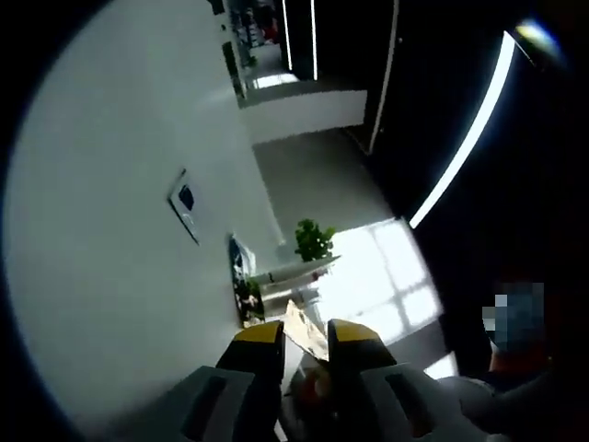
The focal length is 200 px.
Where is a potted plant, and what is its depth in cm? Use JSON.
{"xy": [316, 244], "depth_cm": 116.6}
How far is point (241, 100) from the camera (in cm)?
222.8
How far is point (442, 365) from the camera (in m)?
1.82
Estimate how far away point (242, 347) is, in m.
0.07
